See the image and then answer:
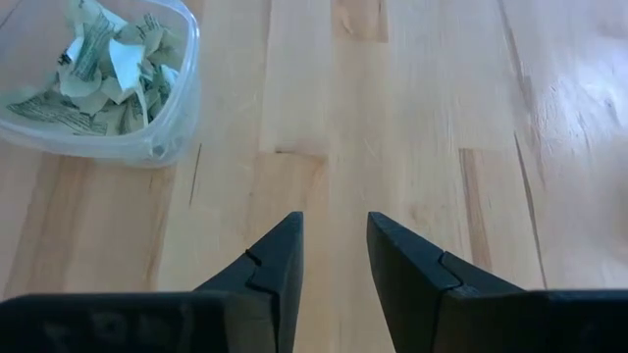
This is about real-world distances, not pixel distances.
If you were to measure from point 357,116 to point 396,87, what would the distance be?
38 millimetres

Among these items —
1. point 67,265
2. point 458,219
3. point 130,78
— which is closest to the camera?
point 130,78

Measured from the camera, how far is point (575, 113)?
23.4 centimetres

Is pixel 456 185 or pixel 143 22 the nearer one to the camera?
pixel 143 22

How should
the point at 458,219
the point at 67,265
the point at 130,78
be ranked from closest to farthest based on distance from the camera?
the point at 130,78 < the point at 67,265 < the point at 458,219

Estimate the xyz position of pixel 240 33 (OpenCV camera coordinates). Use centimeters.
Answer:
(-5.0, -10.0, 22.4)

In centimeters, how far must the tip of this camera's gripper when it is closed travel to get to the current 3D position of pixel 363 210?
8.5

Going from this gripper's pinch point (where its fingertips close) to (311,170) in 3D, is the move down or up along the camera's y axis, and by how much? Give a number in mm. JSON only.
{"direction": "up", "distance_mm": 23}

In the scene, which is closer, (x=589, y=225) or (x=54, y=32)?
(x=54, y=32)

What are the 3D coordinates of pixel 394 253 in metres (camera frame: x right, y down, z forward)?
(0.021, 0.019, 0.080)

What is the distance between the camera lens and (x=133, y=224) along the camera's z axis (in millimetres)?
175

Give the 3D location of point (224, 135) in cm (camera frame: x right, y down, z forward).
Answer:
(-5.4, -2.5, 19.7)

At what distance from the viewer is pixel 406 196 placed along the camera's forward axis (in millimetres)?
198

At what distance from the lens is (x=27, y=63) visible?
0.147 meters

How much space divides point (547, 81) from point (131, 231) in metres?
0.302

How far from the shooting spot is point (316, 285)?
0.175m

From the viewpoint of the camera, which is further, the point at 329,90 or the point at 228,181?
the point at 329,90

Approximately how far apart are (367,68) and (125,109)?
155 millimetres

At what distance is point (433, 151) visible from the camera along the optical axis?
0.690 ft

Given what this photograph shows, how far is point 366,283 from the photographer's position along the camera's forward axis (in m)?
0.178

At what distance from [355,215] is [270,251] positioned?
0.394 ft

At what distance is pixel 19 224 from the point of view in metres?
0.168

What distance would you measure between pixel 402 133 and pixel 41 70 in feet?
0.650

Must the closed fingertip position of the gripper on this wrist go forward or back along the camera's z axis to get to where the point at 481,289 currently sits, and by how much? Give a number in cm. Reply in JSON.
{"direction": "back", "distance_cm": 5.1}

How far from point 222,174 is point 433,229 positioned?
13.1cm

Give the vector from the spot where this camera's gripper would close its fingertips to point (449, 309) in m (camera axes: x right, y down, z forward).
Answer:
(0.014, 0.005, -0.053)

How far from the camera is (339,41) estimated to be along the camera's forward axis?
231 mm
